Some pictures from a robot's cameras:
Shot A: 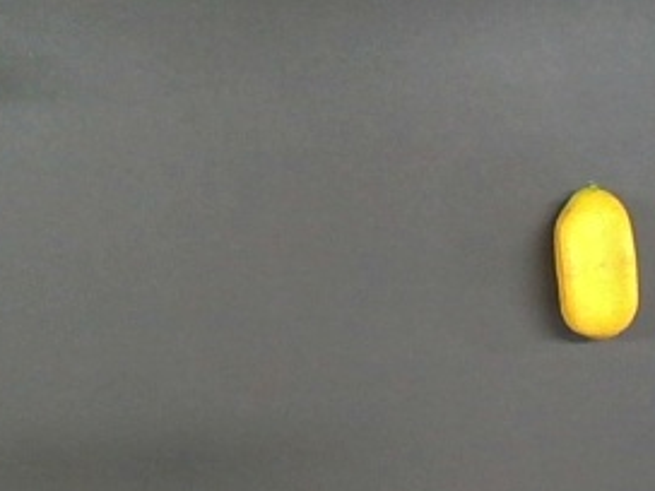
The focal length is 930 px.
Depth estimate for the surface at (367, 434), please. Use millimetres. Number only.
581

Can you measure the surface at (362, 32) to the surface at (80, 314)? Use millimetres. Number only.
244

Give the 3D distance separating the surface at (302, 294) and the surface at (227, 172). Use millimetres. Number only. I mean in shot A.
87

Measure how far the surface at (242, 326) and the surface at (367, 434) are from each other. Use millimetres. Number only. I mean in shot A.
104

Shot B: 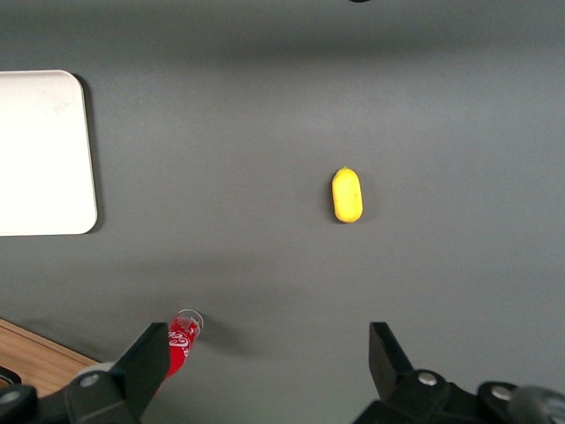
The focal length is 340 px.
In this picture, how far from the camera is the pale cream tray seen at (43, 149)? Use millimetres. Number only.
563

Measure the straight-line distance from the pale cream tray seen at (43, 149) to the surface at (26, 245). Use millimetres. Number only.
172

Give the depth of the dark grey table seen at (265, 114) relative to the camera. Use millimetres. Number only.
557

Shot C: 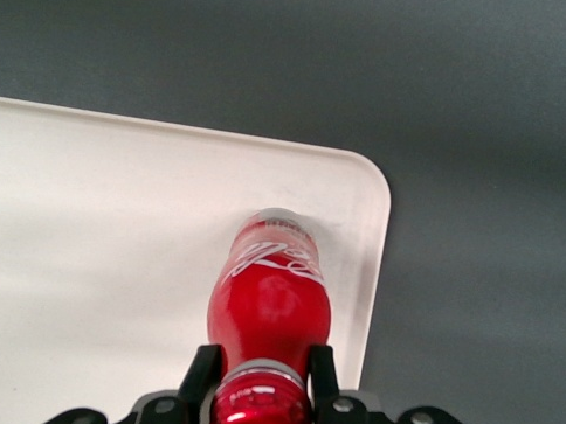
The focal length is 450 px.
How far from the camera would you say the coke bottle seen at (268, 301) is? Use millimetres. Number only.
149

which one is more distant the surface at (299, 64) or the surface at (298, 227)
surface at (299, 64)

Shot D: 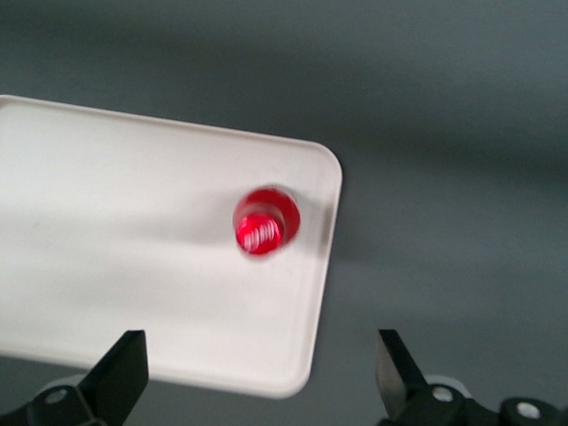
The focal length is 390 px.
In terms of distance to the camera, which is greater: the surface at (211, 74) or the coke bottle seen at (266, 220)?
surface at (211, 74)

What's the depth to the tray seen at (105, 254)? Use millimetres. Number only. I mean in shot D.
410

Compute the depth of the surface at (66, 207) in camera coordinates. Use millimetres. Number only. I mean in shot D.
405

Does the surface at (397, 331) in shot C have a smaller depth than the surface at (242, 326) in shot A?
Yes

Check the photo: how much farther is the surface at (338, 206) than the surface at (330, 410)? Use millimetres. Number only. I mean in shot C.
209

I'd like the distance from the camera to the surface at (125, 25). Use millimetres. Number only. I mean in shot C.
309

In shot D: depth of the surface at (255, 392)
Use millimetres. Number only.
427

